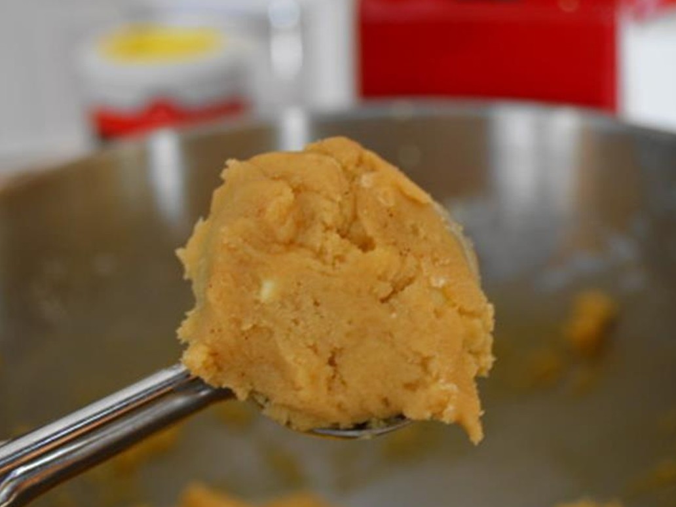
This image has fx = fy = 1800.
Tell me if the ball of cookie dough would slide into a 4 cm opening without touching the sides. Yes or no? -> no
